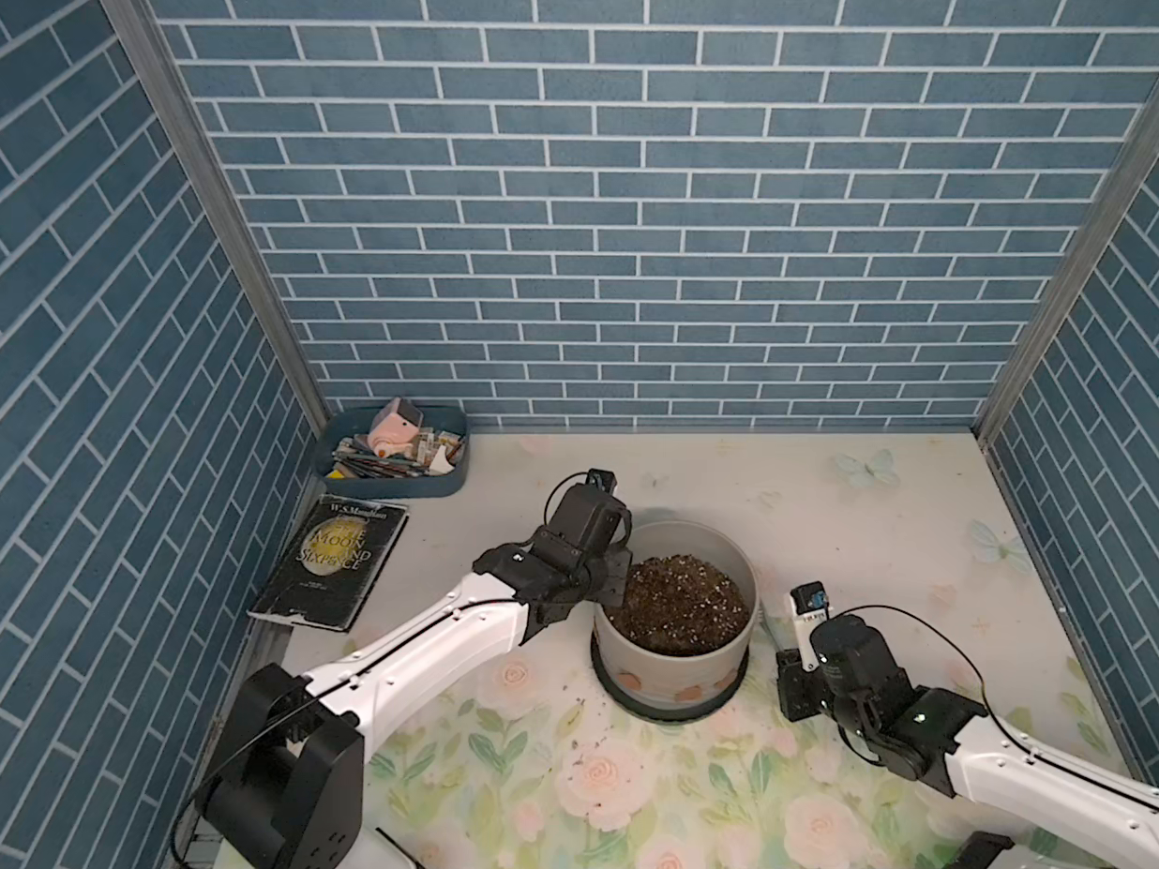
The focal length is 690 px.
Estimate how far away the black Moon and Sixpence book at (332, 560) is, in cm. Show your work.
True size: about 21.9 cm
Opposite edges: (296, 622), (368, 499)
Apparent size = sqrt((368 - 296)^2 + (622 - 499)^2) = 143 px
Depth = focal length * true size / apparent size = 690 * 21.9 / 143 = 105.7 cm
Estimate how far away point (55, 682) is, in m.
0.670
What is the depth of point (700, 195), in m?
0.937
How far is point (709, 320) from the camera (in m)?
1.087
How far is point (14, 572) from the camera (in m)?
0.627
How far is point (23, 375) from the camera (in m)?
0.637
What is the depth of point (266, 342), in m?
1.083
